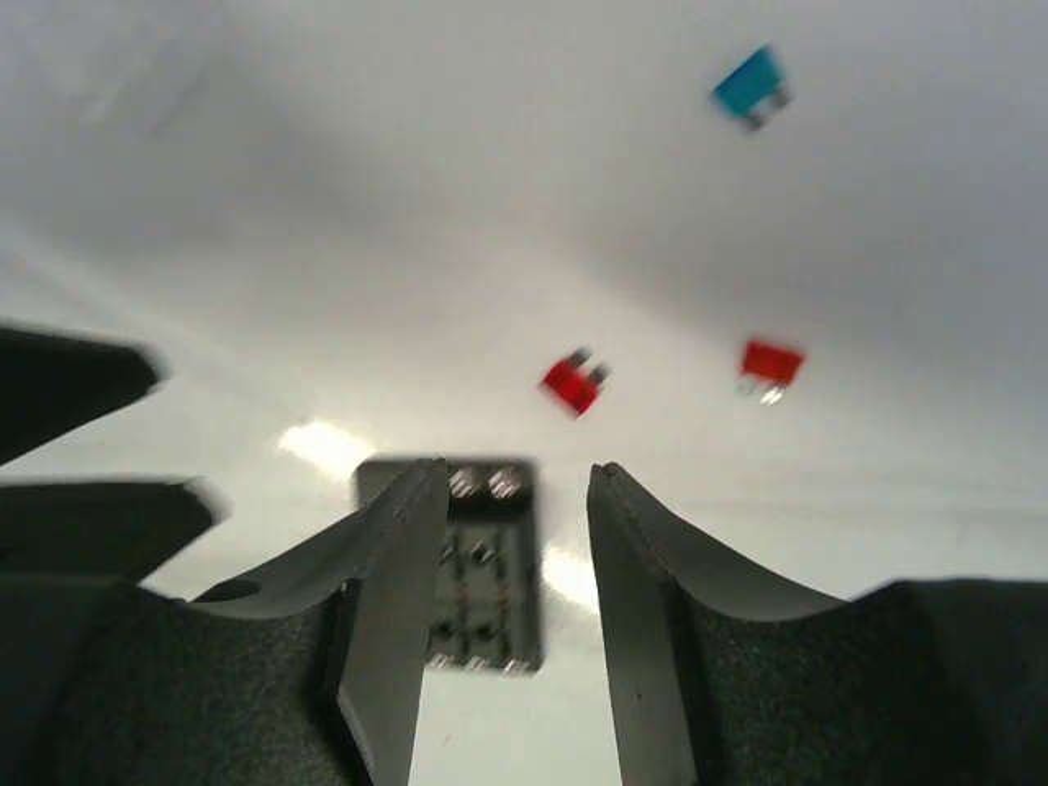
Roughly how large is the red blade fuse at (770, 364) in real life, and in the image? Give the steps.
Real size ≈ 1.9 cm
Opposite edges: (760, 397), (777, 344)
Size in the image = √((777 − 760)² + (397 − 344)²) = 56 px
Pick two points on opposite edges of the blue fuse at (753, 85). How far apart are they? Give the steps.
Real size ≈ 1.8 cm
Opposite edges: (737, 67), (777, 110)
Size in the image = √((777 − 737)² + (110 − 67)²) = 59 px
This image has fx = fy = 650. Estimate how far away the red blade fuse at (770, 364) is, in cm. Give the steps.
Distance = focal length × real size / size in the image = 650 × 1.9 / 56 = 22.1 cm
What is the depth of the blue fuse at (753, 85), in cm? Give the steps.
Distance = focal length × real size / size in the image = 650 × 1.8 / 59 = 19.8 cm
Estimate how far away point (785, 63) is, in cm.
19.7
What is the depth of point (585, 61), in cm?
20.7
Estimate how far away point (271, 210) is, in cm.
23.7
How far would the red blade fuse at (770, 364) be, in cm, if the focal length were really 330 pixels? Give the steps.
Distance = focal length × real size / size in the image = 330 × 1.9 / 56 = 11.2 cm
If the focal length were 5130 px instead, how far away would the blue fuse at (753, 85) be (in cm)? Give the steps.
Distance = focal length × real size / size in the image = 5130 × 1.8 / 59 = 156.5 cm
